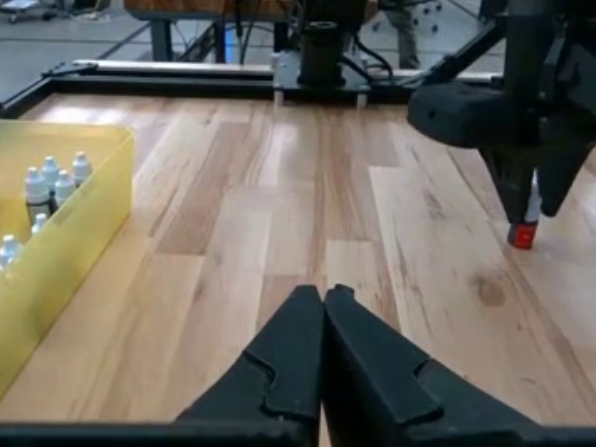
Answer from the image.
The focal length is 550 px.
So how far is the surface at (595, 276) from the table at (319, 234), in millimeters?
201 mm

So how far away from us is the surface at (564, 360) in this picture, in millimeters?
315 mm

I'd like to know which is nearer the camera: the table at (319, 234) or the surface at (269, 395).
the surface at (269, 395)

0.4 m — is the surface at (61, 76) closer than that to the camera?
no

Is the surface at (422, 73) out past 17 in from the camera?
yes

